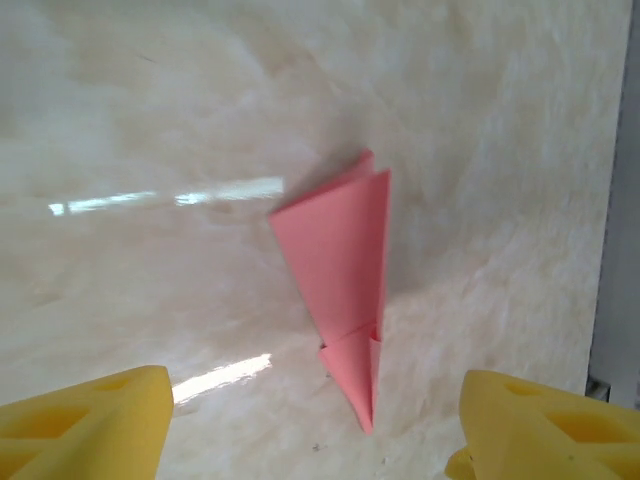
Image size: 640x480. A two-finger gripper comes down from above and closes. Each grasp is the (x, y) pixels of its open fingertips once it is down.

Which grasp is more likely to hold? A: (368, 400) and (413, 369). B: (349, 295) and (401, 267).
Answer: B

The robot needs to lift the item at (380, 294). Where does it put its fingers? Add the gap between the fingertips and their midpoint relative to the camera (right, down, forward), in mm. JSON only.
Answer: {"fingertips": [[362, 293], [392, 284]], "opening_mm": 29, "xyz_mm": [46, 32, 281]}

